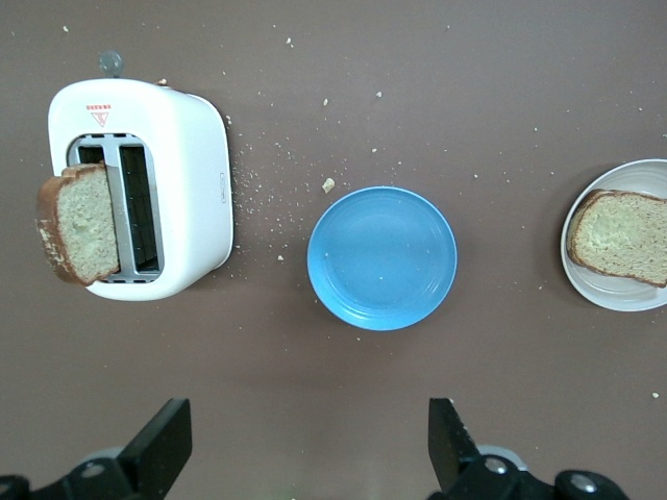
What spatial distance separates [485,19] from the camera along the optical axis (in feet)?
1.59

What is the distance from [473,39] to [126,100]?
40.0cm

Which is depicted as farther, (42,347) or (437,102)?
(42,347)

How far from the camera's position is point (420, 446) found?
630 millimetres

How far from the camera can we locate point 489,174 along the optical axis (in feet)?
1.73

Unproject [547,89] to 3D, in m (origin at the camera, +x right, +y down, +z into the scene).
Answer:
(0.262, -0.206, 0.498)

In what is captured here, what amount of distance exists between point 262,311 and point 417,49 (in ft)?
1.34

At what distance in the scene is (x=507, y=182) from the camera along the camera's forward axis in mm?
528

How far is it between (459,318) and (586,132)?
292 mm

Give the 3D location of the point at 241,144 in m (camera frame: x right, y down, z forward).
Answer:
(-0.127, -0.146, 0.534)

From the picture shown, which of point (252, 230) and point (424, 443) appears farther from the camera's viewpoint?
point (424, 443)

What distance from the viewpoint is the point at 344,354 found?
599mm

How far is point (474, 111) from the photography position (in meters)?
0.51

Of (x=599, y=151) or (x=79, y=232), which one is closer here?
(x=79, y=232)

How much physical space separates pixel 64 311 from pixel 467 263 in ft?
1.97

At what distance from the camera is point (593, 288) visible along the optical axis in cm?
54.5

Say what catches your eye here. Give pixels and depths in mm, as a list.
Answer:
- toaster (198,188): 432 mm

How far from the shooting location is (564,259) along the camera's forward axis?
530 millimetres
